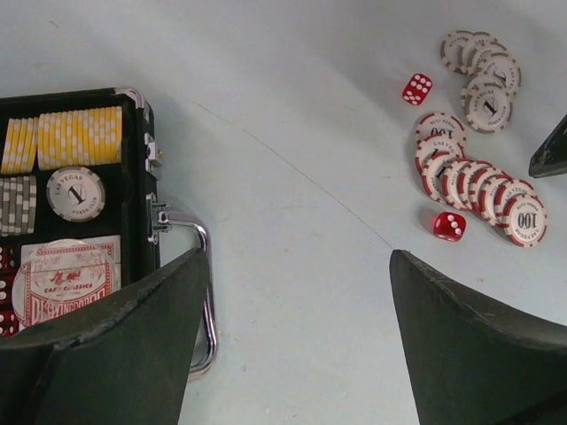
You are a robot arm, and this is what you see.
the surface at [213, 214] depth estimate (cm): 28.9
distance from camera to the surface at [382, 98] (cm): 30.8
the surface at [295, 292] depth (from camera) (cm): 27.6
the surface at [526, 235] z distance from camera (cm): 27.6
the surface at [379, 202] z distance from camera (cm): 28.9
the surface at [36, 92] camera depth (cm): 31.2
the surface at [408, 299] depth value (cm): 12.2
true distance the surface at [295, 292] to the surface at [408, 299] (cm): 16.0
